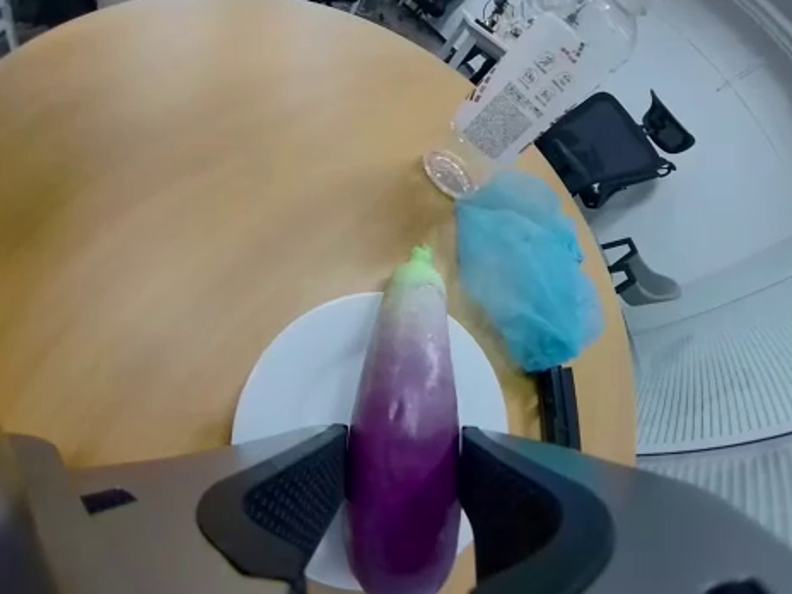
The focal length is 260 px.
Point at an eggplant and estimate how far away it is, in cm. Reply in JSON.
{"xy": [405, 432], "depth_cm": 8.3}
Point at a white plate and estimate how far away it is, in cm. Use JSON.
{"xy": [289, 367], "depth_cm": 11.3}
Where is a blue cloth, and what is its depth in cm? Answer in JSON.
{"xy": [529, 272], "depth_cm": 17.4}
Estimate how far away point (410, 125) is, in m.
0.251
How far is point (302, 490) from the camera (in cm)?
6.5
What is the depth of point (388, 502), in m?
0.076
